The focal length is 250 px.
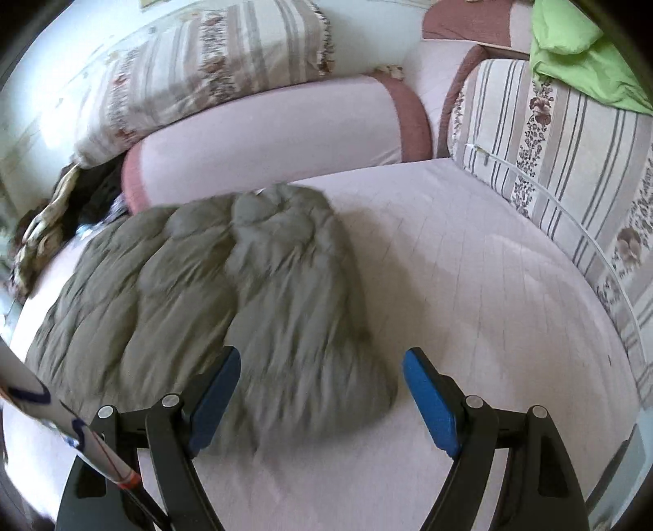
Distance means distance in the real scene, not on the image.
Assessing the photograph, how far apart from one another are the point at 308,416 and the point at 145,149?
68.1 cm

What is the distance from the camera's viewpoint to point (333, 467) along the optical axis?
0.568 feet

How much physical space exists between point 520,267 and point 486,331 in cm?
15.8

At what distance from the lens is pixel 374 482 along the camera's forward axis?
159 millimetres

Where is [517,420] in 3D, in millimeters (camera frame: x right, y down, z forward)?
(67, 49, 57)

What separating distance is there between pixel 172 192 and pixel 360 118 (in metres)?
0.470

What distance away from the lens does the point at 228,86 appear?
15.86 inches

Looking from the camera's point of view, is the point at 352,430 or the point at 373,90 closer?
the point at 352,430

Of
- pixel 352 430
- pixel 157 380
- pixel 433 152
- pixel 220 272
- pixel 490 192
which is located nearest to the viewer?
pixel 157 380

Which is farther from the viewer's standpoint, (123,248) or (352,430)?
(123,248)

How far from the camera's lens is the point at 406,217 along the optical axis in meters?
0.439

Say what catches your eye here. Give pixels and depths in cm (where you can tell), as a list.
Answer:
- green cloth [580, 45]
- olive quilted puffer jacket [229, 294]: 22.7 cm
- pink bed [469, 286]: 32.1 cm

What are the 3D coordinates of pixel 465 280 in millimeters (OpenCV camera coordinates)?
(207, 3, 329)

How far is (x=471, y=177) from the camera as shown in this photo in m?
0.482

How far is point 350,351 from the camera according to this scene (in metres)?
0.180

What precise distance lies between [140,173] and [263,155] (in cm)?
32.4

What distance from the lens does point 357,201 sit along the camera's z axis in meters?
0.488

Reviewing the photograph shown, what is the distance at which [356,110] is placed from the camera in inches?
18.87
